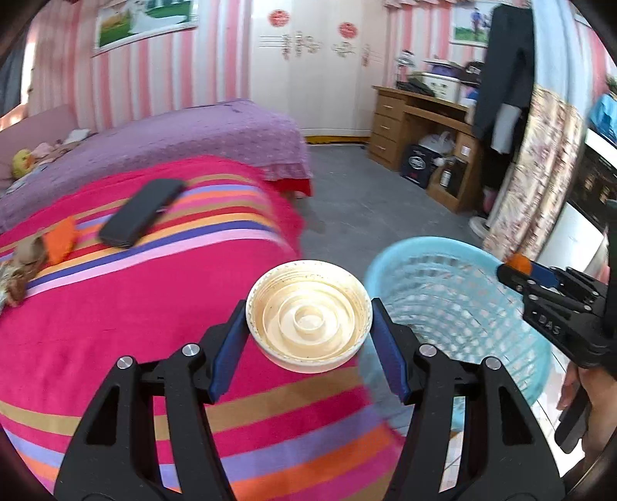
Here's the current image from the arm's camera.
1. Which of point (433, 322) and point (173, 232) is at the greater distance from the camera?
point (433, 322)
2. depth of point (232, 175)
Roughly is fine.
around 376 millimetres
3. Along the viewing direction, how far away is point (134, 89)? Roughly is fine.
around 1707 millimetres
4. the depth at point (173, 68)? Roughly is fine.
around 1782 millimetres
